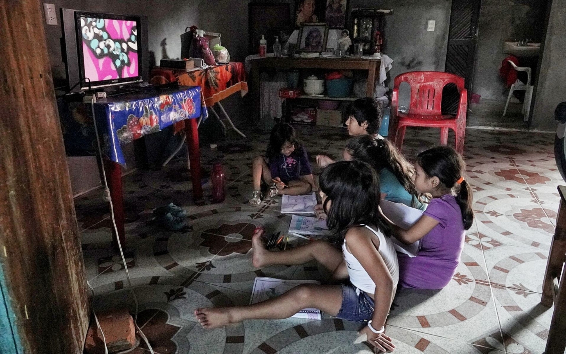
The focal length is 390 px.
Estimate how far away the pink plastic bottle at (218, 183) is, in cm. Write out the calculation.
Edge pixels: (217, 163), (219, 202)
True span ≈ 23.4 cm
Apparent span = √((219 − 217)² + (202 − 163)²) = 39 px
Depth = focal length × true span ÷ apparent span = 390 × 23.4 ÷ 39 = 234.0 cm
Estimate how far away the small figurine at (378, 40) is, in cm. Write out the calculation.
Edge pixels: (379, 30), (377, 53)
True span ≈ 24.8 cm
Apparent span = √((379 − 377)² + (53 − 30)²) = 23 px
Depth = focal length × true span ÷ apparent span = 390 × 24.8 ÷ 23 = 420.5 cm
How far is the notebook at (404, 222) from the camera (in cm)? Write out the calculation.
Edge pixels: (401, 203), (401, 252)
True span ≈ 20.7 cm
Apparent span = 252 − 203 = 49 px
Depth = focal length × true span ÷ apparent span = 390 × 20.7 ÷ 49 = 164.8 cm
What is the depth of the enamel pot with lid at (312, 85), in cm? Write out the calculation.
Edge pixels: (312, 74), (312, 96)
True span ≈ 22.9 cm
Apparent span = 96 − 74 = 22 px
Depth = focal length × true span ÷ apparent span = 390 × 22.9 ÷ 22 = 406.0 cm
